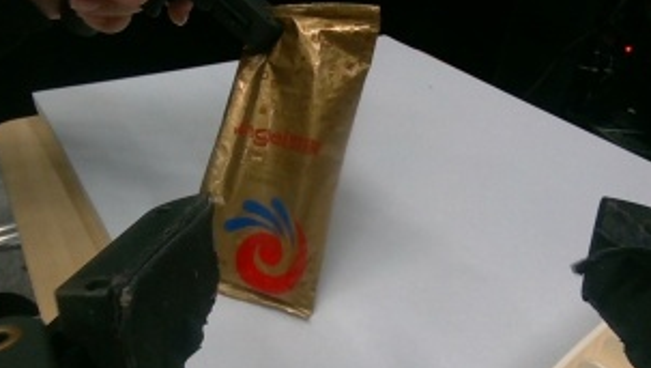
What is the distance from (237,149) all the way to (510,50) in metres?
1.425

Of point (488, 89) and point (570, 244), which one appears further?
point (488, 89)

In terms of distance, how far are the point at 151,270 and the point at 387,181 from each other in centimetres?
36.3

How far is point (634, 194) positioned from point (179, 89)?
493 mm

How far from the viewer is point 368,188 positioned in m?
0.413

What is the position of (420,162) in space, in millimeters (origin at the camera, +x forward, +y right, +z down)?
(453, 93, -21)

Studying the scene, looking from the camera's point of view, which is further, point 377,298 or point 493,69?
point 493,69

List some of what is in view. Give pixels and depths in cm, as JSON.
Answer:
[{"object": "pouch", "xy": [284, 162], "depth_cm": 29.3}]

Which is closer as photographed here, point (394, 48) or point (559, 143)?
point (559, 143)

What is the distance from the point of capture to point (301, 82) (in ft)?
0.945

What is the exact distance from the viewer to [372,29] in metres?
0.280

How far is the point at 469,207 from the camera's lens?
1.308 ft

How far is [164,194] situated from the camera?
1.275 ft

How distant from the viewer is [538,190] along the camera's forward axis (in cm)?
42.5

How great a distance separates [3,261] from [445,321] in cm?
125.6

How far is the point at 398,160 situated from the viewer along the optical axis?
453 millimetres

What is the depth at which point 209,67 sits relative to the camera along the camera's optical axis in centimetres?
60.4

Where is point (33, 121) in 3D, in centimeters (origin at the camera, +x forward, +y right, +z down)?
(51.8, -31.1, -6.6)
